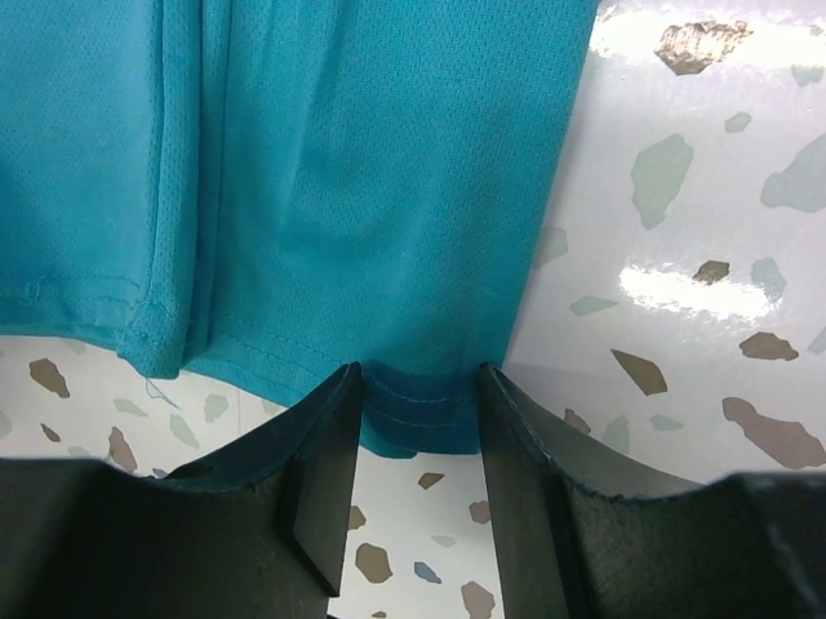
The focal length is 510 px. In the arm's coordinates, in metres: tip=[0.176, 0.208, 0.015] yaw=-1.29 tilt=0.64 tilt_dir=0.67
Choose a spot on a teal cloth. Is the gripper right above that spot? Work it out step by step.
Teal cloth: at (262, 194)
Spot straight below the gripper: (419, 376)
Error right in the picture ≈ -0.047 m
Error up in the picture ≈ 0.052 m
Picture right, in the arm's axes = (cos(yaw), sin(yaw)) = (cos(-1.29), sin(-1.29)) = (0.277, -0.961)
Picture up, in the arm's axes = (-sin(yaw), cos(yaw)) = (0.961, 0.277)
Move = error right * picture right + error up * picture up = -0.047 * (0.277, -0.961) + 0.052 * (0.961, 0.277) = (0.037, 0.060) m
Goal = tip + move = (0.176, 0.208) + (0.037, 0.060) = (0.213, 0.268) m
Distance to move = sqrt(0.037^2 + 0.060^2) = 0.070 m
Lined up (within 0.02 m)? 0.070 >= 0.02, so no
